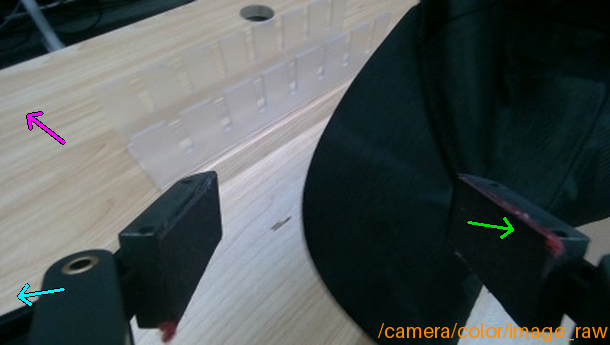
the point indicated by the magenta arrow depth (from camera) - 307 mm
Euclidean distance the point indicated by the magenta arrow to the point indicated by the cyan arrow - 198 mm
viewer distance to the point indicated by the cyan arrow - 197 mm
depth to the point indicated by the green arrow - 72 mm
